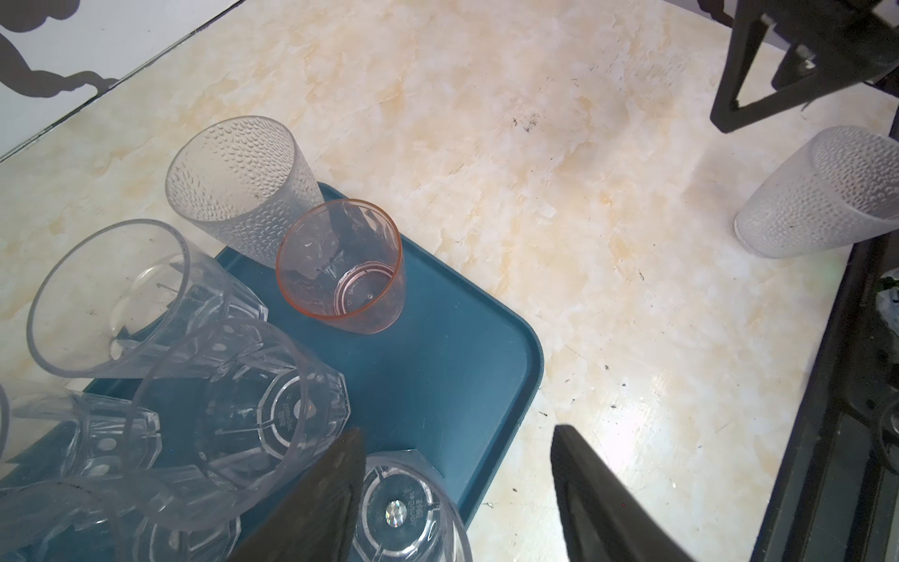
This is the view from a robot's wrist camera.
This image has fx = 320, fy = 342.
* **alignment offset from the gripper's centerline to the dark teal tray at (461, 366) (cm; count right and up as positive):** 1, -8
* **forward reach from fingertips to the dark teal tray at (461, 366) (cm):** 12
